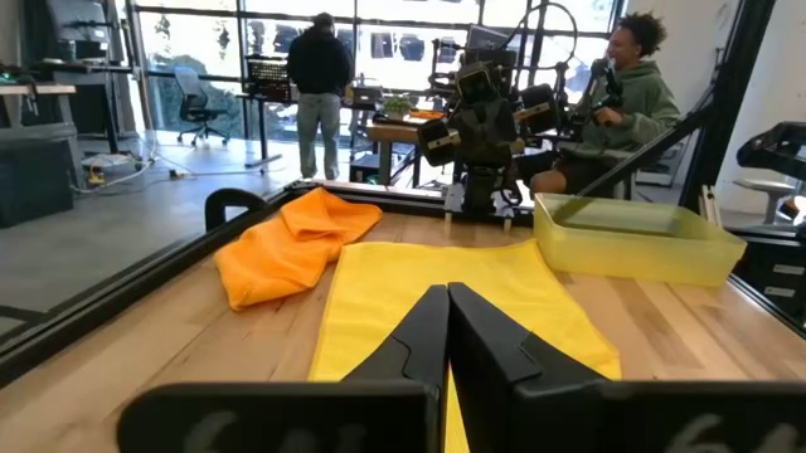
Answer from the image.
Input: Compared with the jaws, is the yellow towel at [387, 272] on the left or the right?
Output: left
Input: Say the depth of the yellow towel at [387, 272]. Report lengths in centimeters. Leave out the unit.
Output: 52.4
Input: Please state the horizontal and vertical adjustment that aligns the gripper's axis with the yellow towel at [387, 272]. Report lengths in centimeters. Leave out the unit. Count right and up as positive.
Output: -3.7, -17.3
